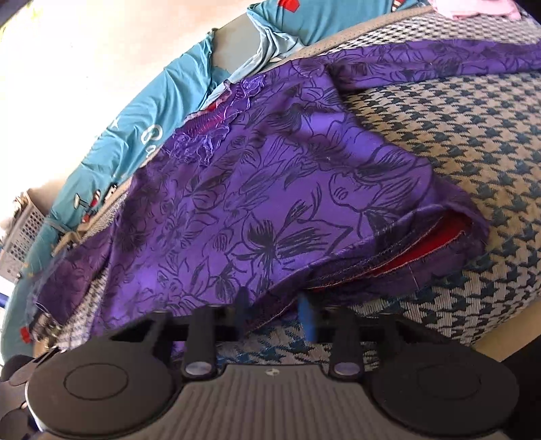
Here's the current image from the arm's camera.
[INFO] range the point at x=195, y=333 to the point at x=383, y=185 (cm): 14.2
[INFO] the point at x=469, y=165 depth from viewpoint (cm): 14.6
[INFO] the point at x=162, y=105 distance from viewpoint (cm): 52.2
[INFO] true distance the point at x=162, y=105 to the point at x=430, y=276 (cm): 63.9
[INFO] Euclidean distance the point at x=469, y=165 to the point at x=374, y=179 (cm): 8.5
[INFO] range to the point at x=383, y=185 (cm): 15.4
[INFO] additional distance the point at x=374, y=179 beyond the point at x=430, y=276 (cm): 3.3
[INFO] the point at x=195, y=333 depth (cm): 7.3
